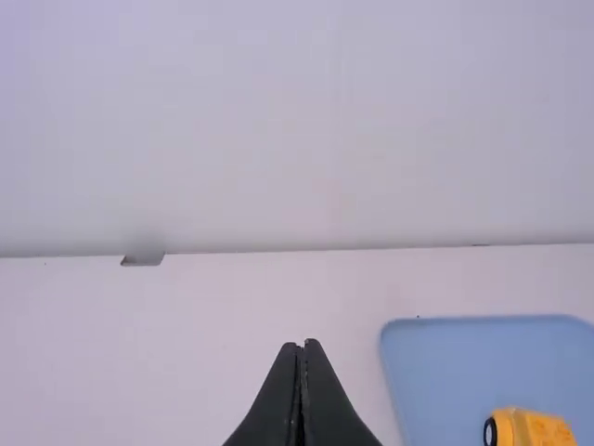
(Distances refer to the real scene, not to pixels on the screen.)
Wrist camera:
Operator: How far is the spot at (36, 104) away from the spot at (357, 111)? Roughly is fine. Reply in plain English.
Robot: Best guess: 45 cm.
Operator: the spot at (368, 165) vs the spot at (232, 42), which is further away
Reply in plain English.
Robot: The spot at (368, 165), I'd say.
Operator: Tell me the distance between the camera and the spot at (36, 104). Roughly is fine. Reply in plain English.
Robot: I'd estimate 51 cm.
